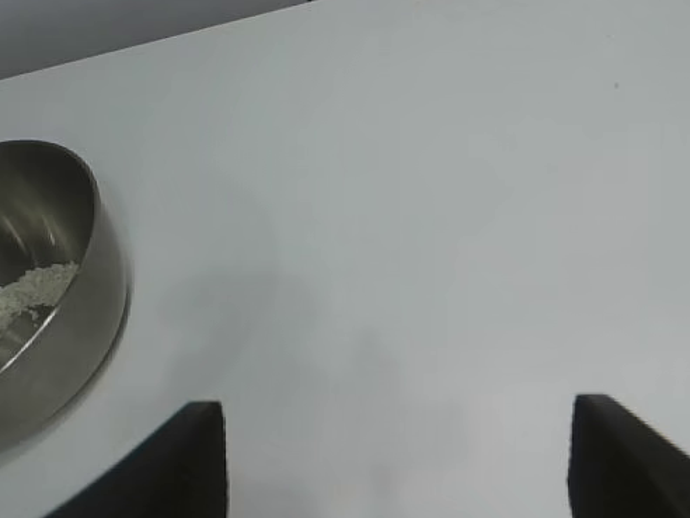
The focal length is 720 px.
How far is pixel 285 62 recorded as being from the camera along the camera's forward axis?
23.31 inches

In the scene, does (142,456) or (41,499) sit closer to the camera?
(142,456)

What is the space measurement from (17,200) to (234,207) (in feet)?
0.470

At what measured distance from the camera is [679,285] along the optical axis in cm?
35.4

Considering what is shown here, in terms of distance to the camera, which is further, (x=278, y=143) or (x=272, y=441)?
(x=278, y=143)

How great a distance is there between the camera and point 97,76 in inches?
26.03

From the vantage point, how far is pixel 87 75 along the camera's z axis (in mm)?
668

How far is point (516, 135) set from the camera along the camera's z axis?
17.97 inches

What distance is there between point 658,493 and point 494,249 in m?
0.322

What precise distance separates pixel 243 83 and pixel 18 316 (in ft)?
0.804

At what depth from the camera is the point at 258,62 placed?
60.3cm

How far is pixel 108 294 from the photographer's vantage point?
0.418 m

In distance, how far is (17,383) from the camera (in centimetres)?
37.2

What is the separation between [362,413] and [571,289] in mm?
126

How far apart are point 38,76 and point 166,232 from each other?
29.9 centimetres

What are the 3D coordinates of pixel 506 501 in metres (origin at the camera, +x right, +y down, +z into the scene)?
(0.071, 0.106, 0.311)

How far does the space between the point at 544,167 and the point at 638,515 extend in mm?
361

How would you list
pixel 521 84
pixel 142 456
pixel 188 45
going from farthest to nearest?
pixel 188 45, pixel 521 84, pixel 142 456

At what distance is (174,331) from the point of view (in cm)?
43.3

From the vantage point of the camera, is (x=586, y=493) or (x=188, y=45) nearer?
(x=586, y=493)

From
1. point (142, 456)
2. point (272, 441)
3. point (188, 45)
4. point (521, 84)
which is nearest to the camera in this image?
point (142, 456)

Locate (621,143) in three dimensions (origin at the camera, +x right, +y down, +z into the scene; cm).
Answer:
(16.6, -6.9, 42.6)

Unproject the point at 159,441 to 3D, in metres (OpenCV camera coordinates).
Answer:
(-0.026, 0.026, 0.104)
